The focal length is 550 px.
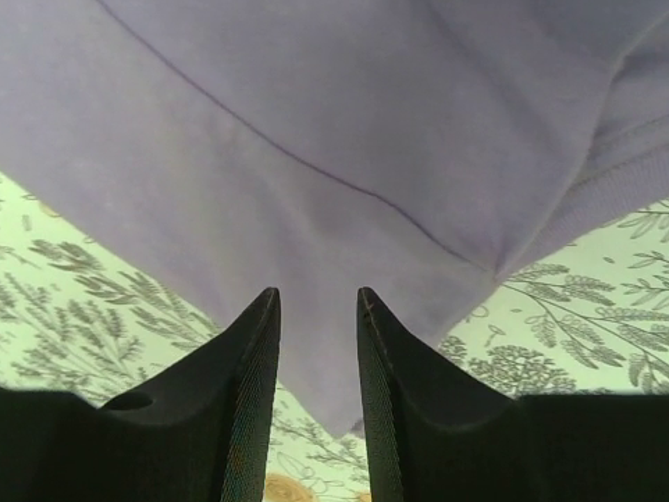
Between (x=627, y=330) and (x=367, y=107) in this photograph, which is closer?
(x=367, y=107)

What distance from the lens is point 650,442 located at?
33 mm

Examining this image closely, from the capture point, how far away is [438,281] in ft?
0.613

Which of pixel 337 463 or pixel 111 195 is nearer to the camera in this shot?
pixel 111 195

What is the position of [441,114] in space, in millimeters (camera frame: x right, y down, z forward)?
(29, -37, 148)

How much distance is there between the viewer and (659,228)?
156mm

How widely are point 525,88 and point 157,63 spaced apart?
0.103m

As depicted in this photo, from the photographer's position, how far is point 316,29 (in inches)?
5.52

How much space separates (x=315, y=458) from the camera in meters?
0.285

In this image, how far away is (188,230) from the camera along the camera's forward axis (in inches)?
7.79

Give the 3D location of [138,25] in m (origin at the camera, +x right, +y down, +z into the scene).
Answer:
(-0.056, -0.064, 0.150)

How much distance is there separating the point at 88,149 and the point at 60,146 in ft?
0.036

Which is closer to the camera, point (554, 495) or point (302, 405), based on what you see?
point (554, 495)

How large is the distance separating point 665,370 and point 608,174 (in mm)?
85

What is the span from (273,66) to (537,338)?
0.424 feet

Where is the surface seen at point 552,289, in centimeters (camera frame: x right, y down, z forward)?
(7.1, 1.3, 17.9)

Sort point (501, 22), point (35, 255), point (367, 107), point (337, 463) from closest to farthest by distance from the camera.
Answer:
point (501, 22)
point (367, 107)
point (35, 255)
point (337, 463)

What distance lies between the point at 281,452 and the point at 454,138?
0.203 m

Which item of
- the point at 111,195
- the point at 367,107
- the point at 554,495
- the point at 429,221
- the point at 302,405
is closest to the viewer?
the point at 554,495

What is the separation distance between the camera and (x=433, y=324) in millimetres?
201

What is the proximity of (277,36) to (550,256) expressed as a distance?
0.105 m

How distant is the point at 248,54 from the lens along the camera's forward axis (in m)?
0.149

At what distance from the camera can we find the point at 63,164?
0.191 metres
